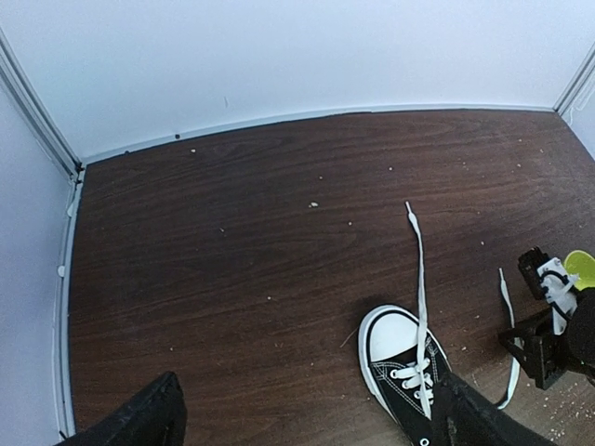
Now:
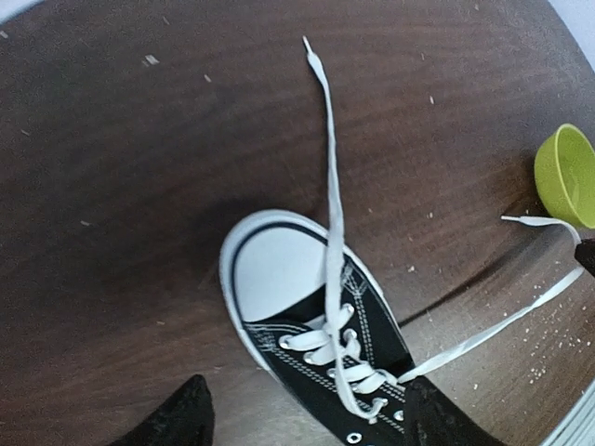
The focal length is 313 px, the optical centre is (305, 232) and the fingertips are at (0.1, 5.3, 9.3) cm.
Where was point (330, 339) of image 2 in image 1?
[418, 373]
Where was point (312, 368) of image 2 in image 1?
[405, 392]
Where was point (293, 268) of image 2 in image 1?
[401, 334]
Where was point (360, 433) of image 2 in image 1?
[427, 439]
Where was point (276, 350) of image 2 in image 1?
[387, 379]
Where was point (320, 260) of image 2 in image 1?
[415, 333]
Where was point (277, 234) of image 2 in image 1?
[393, 316]
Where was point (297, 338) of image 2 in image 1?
[400, 371]
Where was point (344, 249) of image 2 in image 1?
[427, 329]
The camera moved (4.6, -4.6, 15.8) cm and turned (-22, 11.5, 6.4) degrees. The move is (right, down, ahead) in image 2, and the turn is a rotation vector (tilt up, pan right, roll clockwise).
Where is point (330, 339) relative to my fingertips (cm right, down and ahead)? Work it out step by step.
Same point in image 1: (418, 373)
Lens distortion: too large to triangulate
Estimated depth ~ 16.5 cm
Right of the camera ~ 1.4 cm
Down from the camera ~ 5.9 cm
Offset = (right, down, depth) - fingertips = (1.4, 5.9, 16.5) - (0.1, 5.3, 9.3) = (1.3, 0.6, 7.2) cm
Would closing now pinch that exact spot? no
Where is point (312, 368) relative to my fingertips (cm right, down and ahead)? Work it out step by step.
Same point in image 1: (405, 392)
Lens distortion: too large to triangulate
Estimated depth ~ 17.1 cm
Right of the camera ~ 0.4 cm
Down from the camera ~ 7.9 cm
Offset = (right, down, depth) - fingertips = (0.4, 7.9, 17.1) - (0.1, 5.3, 9.3) = (0.3, 2.6, 7.8) cm
Would closing now pinch that exact spot? no
